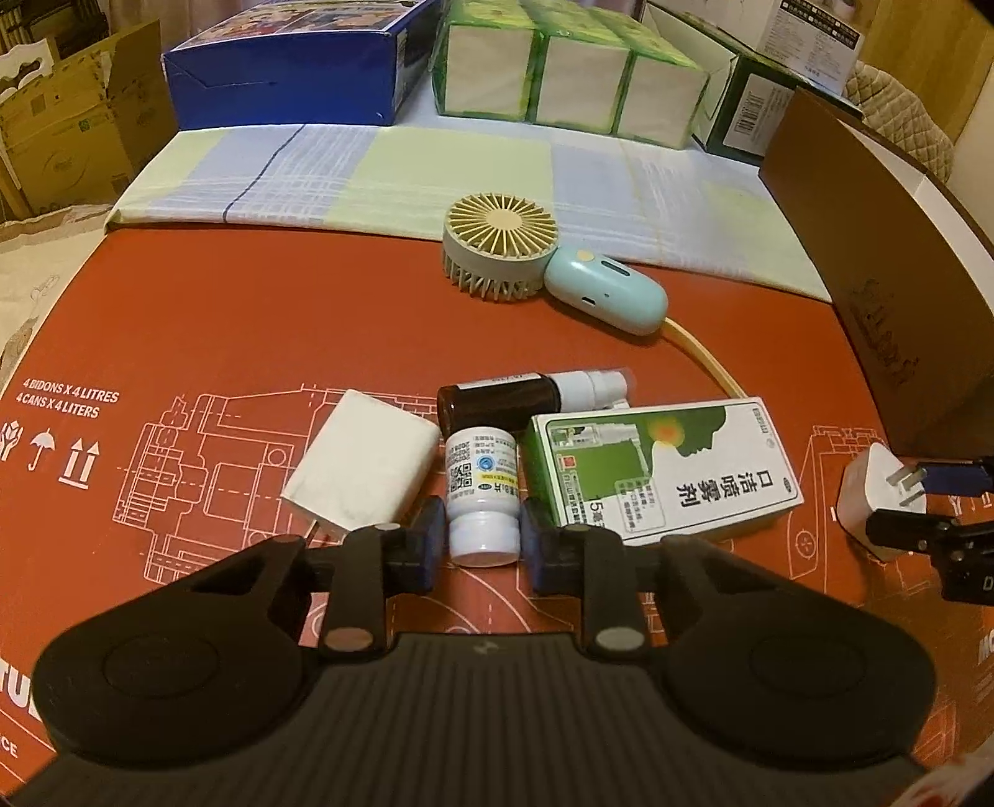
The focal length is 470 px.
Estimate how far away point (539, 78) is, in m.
0.339
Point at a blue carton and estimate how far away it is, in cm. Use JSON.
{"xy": [319, 60], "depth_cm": 29.2}
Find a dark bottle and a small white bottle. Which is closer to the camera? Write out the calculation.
Dark bottle: at (509, 401), depth ≈ 18.2 cm
Small white bottle: at (481, 455), depth ≈ 16.0 cm
Comparison: 16.0 < 18.2
Answer: small white bottle
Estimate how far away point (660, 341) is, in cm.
24.5
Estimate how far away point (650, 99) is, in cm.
35.0
